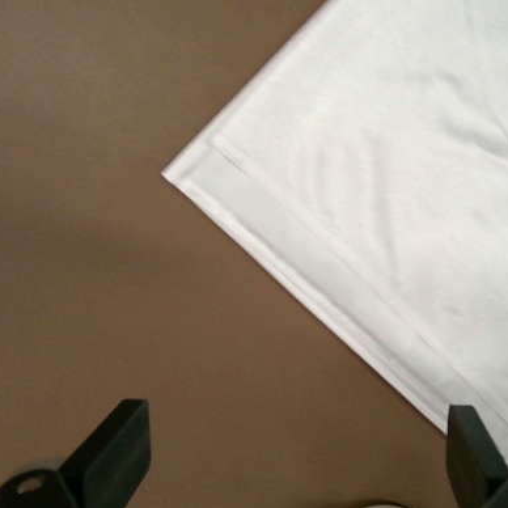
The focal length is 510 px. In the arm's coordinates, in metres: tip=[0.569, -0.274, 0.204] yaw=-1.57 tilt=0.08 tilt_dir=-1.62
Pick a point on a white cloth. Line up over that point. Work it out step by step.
White cloth: at (486, 165)
Spot straight below the gripper: (296, 297)
Offset right in the picture ≈ 0.139 m
Offset up in the picture ≈ 0.092 m
Picture right, in the arm's axes = (cos(yaw), sin(yaw)) = (cos(-1.57), sin(-1.57)) = (0.001, -1.000)
Picture up, in the arm's axes = (-sin(yaw), cos(yaw)) = (1.000, 0.001)
Move = offset right × picture right + offset up × picture up = 0.139 × (0.001, -1.000) + 0.092 × (1.000, 0.001) = (0.092, -0.139) m
New position = tip + move = (0.569, -0.274) + (0.092, -0.139) = (0.661, -0.413) m
Distance to move = √(0.092² + (-0.139)²) = 0.167 m
Lined up before moving (within 0.02 m)? 0.167 ≥ 0.02, so no
